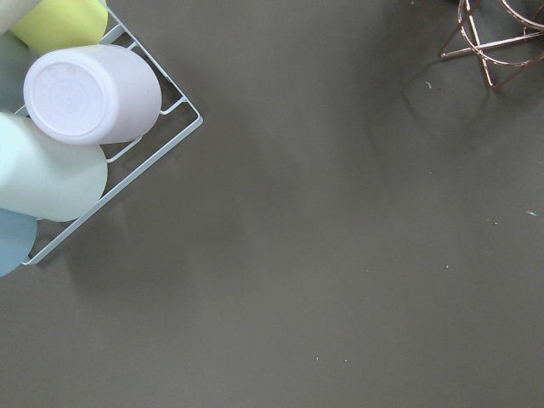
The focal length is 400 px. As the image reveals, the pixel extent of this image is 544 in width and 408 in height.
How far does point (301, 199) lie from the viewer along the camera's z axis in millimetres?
385

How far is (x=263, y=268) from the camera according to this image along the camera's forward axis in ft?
1.255

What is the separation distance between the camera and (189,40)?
40.5cm

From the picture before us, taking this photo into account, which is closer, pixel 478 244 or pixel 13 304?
pixel 478 244

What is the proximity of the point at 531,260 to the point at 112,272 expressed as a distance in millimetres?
400

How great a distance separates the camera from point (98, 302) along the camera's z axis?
390 mm

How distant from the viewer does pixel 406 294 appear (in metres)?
0.371

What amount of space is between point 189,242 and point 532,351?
33.5 cm

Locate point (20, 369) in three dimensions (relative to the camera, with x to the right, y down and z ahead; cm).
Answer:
(-25.0, 16.2, 39.0)

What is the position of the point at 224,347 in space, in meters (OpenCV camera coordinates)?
(-0.046, 0.135, 0.379)

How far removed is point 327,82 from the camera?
0.393 meters

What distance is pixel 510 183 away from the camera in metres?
0.373

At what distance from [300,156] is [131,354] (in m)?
0.253

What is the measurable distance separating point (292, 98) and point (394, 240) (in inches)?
6.74

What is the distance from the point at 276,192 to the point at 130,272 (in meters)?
0.164

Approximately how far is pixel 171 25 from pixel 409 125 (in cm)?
26.1

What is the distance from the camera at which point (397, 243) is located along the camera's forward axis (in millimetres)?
376

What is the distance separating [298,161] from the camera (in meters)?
0.388

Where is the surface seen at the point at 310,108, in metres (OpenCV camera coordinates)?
(0.038, -0.097, 0.392)
